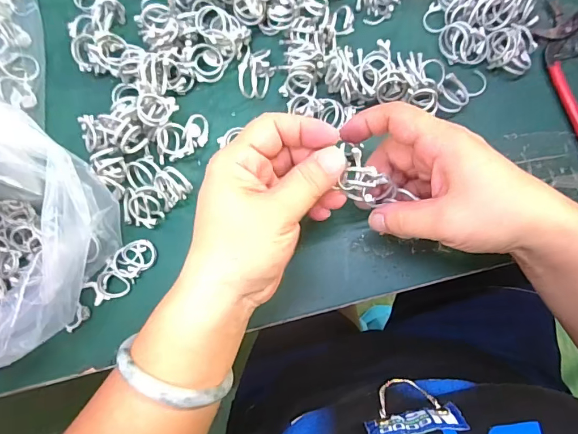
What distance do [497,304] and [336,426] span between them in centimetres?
25.8

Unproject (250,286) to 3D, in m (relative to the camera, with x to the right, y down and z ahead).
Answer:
(-0.020, 0.039, 0.228)

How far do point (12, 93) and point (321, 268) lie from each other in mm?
268

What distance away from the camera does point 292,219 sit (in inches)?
8.98

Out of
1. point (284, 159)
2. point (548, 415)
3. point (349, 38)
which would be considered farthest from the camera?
point (349, 38)

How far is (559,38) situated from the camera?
317mm

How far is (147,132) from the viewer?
13.40 inches

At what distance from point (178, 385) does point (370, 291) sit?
0.147 meters

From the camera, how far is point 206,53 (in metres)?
0.341

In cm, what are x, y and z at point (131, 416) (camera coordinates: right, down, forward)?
(-8.5, 10.9, 22.7)

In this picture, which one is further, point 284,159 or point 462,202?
point 284,159

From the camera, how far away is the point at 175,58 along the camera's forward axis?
341mm

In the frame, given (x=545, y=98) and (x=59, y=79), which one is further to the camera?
(x=59, y=79)

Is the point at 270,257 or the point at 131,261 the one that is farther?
the point at 131,261

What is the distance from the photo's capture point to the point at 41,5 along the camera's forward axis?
37.9 cm

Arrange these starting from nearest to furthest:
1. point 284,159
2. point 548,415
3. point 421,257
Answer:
point 548,415, point 284,159, point 421,257

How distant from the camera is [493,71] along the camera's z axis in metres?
0.325

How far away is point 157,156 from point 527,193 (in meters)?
0.258

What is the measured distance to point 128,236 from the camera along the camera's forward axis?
32.9 cm

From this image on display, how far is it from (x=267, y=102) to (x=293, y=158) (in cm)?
9.6

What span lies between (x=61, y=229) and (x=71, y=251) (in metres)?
0.015

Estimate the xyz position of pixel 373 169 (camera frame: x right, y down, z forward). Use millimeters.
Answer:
(53, -27, 256)

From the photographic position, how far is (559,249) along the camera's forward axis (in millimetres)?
217
